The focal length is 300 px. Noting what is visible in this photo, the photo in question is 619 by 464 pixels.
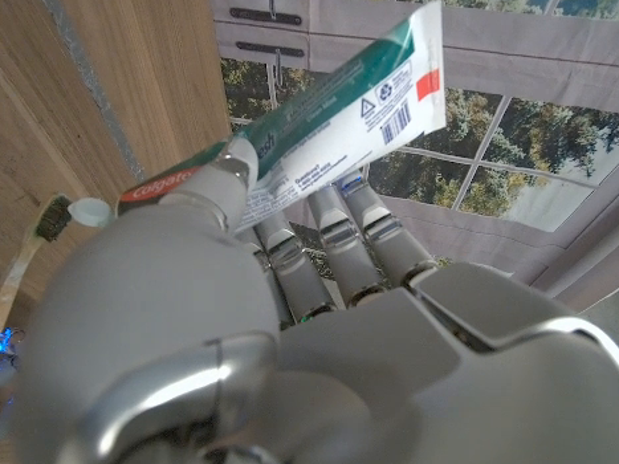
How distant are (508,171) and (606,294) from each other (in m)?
0.38

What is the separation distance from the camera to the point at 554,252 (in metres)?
0.61

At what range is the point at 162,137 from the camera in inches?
17.95

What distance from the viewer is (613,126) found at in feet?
1.40

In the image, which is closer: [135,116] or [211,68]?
[135,116]

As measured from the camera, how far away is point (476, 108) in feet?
1.55

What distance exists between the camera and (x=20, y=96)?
27.5 centimetres

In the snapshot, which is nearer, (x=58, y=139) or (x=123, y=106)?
(x=58, y=139)

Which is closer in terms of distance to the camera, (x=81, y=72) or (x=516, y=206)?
(x=81, y=72)

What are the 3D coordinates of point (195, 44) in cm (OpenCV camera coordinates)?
(-18.1, -27.4, 48.1)

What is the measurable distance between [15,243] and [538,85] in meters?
0.66

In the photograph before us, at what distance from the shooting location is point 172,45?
1.432ft

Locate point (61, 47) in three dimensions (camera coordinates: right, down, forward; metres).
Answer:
(-0.243, -0.167, 0.299)

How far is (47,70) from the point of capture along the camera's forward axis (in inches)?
11.47

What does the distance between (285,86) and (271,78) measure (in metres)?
0.03

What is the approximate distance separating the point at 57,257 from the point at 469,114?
0.60 meters

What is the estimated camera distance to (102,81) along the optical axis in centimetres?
34.6
